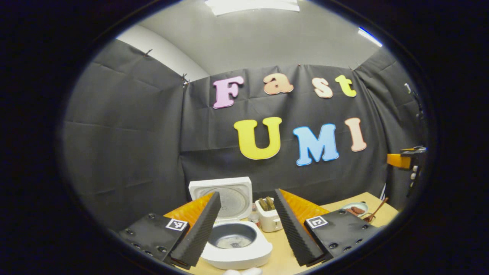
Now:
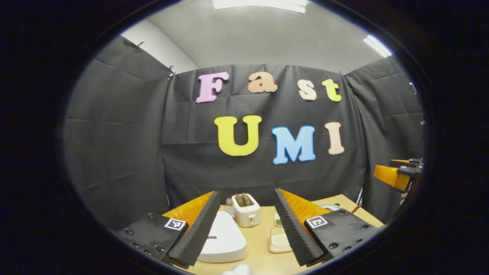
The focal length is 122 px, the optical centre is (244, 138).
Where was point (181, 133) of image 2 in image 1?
[201, 140]
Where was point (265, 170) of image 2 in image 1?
[289, 173]
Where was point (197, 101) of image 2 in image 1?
[214, 106]
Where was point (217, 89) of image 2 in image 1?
[234, 94]
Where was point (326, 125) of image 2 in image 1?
[346, 122]
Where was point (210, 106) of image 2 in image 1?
[228, 111]
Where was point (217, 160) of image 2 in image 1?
[239, 165]
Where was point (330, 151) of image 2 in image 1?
[353, 148]
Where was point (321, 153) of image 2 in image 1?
[344, 151]
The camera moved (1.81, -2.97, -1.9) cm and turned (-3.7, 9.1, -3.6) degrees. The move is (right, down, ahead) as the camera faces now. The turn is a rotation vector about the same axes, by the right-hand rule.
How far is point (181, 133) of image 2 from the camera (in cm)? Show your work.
In image 1: (201, 140)
Lens distortion: too large to triangulate
Depth by eye ≈ 92.9 cm
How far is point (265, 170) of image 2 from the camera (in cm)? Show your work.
In image 1: (289, 173)
Lens distortion: too large to triangulate
Depth by eye ≈ 89.1 cm
